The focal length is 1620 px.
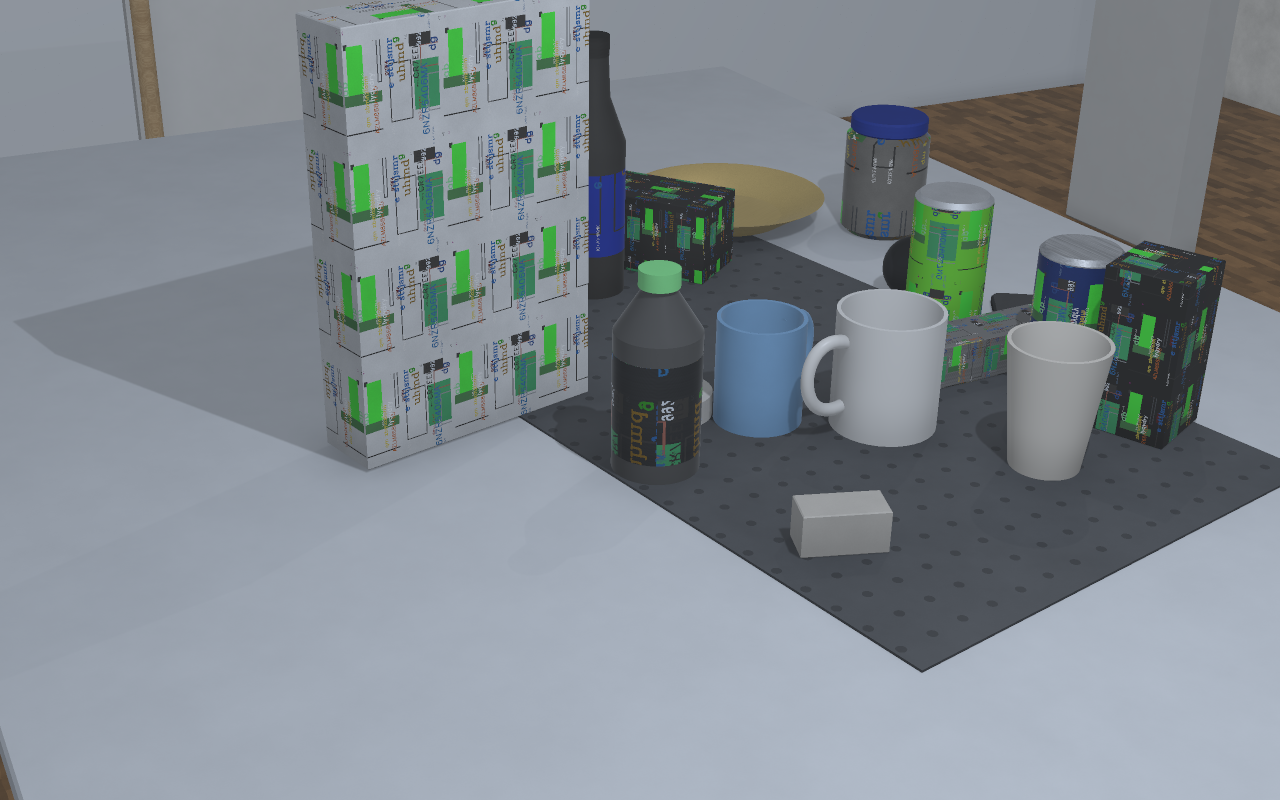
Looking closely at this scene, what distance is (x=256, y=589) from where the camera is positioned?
3.357 ft

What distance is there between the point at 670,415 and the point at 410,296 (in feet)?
0.654

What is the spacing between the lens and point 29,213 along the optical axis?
1637 mm

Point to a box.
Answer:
(446, 214)

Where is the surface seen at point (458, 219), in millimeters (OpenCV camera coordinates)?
(-127, -126, 1138)

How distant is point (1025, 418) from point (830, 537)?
0.622 feet

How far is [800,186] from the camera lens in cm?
168.8

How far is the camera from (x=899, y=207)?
159.0 cm

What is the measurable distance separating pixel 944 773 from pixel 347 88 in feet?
1.832

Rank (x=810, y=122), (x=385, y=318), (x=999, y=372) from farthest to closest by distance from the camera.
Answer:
(x=810, y=122), (x=999, y=372), (x=385, y=318)

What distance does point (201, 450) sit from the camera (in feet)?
3.899

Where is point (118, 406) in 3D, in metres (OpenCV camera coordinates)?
(-0.401, 0.005, 1.251)

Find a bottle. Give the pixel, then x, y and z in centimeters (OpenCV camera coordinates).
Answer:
[657, 381], at (1.2, -1.3, 111.4)

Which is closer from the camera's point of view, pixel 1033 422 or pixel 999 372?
pixel 1033 422

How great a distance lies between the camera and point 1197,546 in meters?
1.091

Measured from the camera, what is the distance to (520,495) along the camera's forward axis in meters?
1.137

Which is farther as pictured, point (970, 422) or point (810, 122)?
point (810, 122)

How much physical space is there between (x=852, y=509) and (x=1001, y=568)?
0.104 metres

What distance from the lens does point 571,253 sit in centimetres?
122.0
